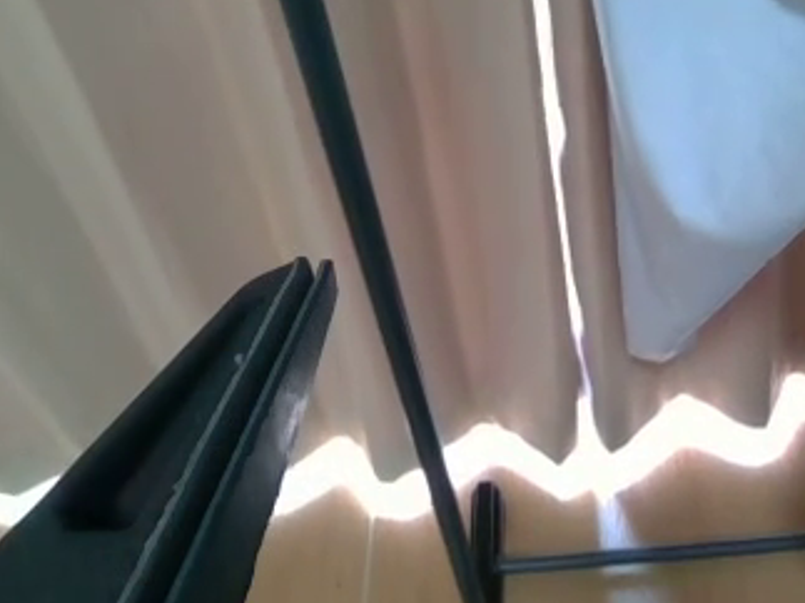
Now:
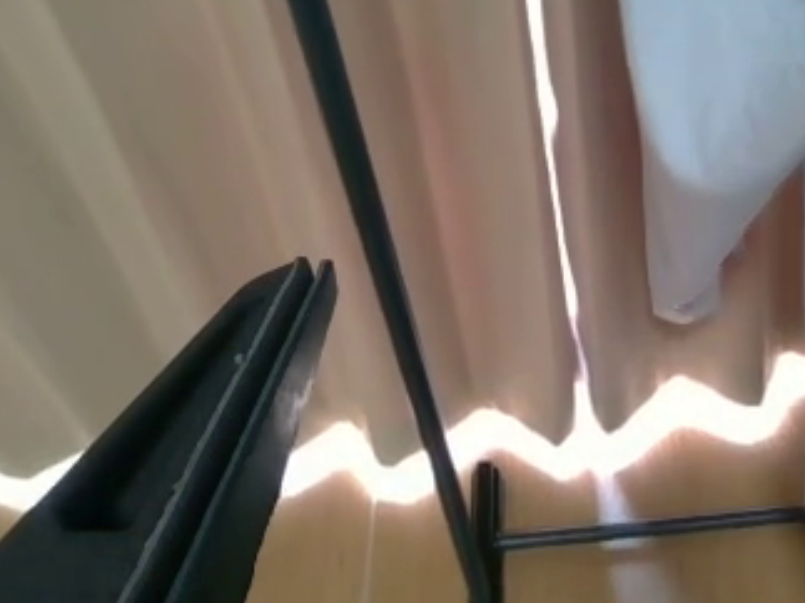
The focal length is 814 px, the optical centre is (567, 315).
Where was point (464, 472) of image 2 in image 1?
[463, 491]
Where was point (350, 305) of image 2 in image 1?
[348, 313]
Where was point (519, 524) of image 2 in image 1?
[520, 547]
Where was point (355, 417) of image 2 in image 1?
[352, 431]
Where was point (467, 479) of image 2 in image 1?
[466, 499]
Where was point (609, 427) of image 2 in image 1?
[612, 446]
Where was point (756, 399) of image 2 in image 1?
[762, 421]
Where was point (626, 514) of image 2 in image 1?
[631, 538]
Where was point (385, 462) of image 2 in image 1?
[383, 477]
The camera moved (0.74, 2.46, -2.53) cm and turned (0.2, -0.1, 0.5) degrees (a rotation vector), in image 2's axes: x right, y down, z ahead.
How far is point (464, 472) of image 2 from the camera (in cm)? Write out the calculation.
In image 1: (463, 491)
Lens distortion: small
With the camera's turn undone = (463, 491) rotated by (-0.2, 0.1, -0.5) degrees = (466, 495)
Disparity in y = 495 − 472 = 23 px
Pixels from centre = 495 − 315 = 180 px
Depth = (focal length × move down − pixels from centre × move ahead) ÷ disparity = (814 × 2.46 − 180 × (-2.53)) ÷ 23 = (2002.44 − (-455.4)) ÷ 23 = 2457.84 ÷ 23 = 106.9 cm
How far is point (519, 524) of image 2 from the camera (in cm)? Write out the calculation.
In image 1: (520, 547)
Lens distortion: small
With the camera's turn undone = (520, 547) rotated by (-0.2, 0.1, -0.5) degrees = (523, 550)
Disparity in y = 550 − 524 = 26 px
Pixels from centre = 550 − 315 = 235 px
Depth = (focal length × move down − pixels from centre × move ahead) ÷ disparity = (814 × 2.46 − 235 × (-2.53)) ÷ 26 = (2002.44 − (-594.55)) ÷ 26 = 2596.99 ÷ 26 = 99.9 cm
